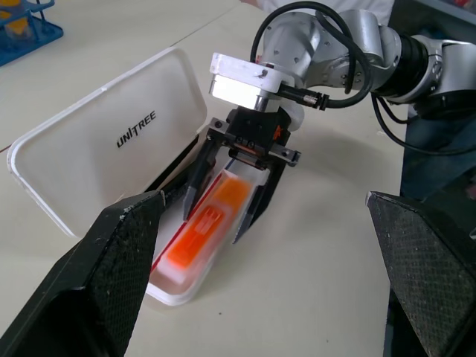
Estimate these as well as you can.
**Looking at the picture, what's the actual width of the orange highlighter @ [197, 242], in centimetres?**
3.4cm.

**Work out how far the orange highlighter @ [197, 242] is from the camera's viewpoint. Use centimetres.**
25.0cm.

